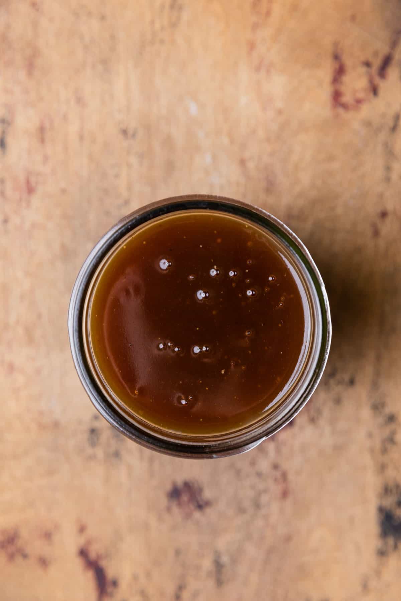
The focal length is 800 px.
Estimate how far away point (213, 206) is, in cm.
25.3
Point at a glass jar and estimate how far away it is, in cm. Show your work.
Position in the image: (212, 440)
Opposite edges: (70, 337), (329, 333)
Apparent span = √((329 − 70)² + (337 − 333)²) = 259 px
Actual span ≈ 8.3 cm
Distance = focal length × actual span / apparent span = 800 × 8.3 / 259 = 25.6 cm
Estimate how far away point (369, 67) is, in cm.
27.6
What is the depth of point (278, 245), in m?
0.255
